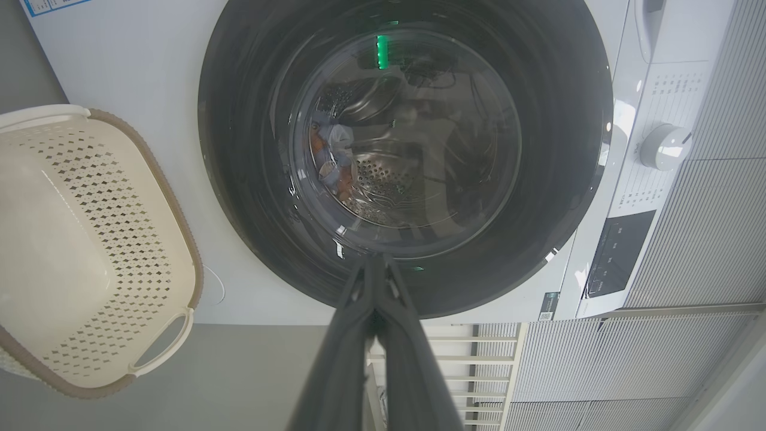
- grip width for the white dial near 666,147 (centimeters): 5.1
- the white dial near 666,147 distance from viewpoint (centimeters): 31.4
